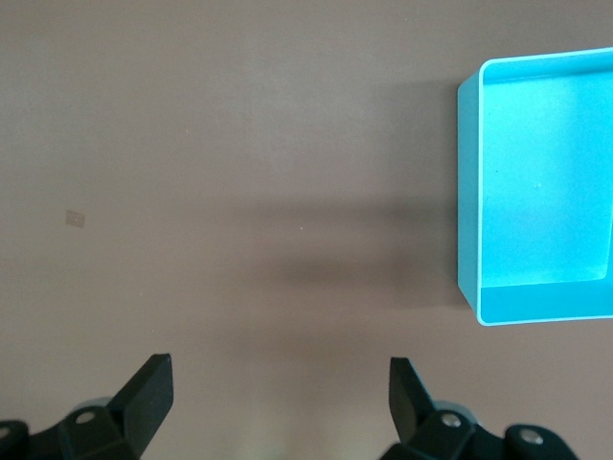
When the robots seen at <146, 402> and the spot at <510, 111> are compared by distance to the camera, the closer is the robots seen at <146, 402>.
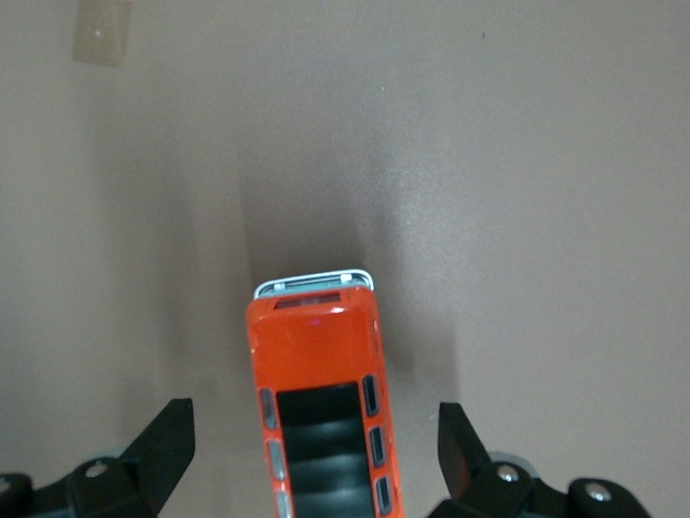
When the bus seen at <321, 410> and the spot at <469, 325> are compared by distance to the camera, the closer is the bus seen at <321, 410>.
